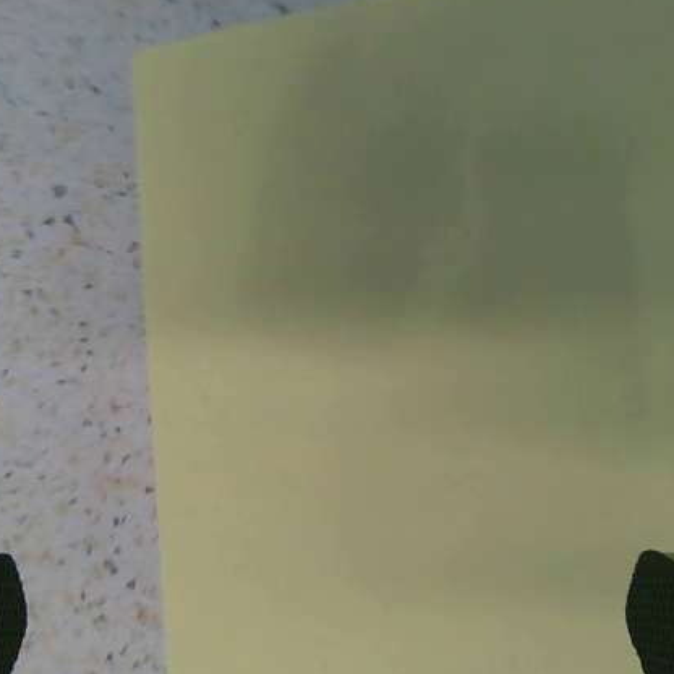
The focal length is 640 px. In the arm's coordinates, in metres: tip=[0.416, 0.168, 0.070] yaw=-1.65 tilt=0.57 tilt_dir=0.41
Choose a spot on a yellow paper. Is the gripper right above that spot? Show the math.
Yellow paper: pixel (485, 230)
Where the gripper would land: (398, 504)
Gap right in the picture ≈ 0.022 m
Gap up in the picture ≈ 0.063 m
Picture right, in the arm's axes = (cos(yaw), sin(yaw)) = (cos(-1.65), sin(-1.65)) = (-0.079, -0.997)
Picture up, in the arm's axes = (-sin(yaw), cos(yaw)) = (0.997, -0.079)
Move = gap right × picture right + gap up × picture up = 0.022 × (-0.079, -0.997) + 0.063 × (0.997, -0.079) = (0.061, -0.027) m
Target = tip + move = (0.416, 0.168) + (0.061, -0.027) = (0.477, 0.141) m
Distance to move = √(0.061² + (-0.027)²) = 0.067 m
Lined up (within 0.02 m)? 0.067 ≥ 0.02, so no
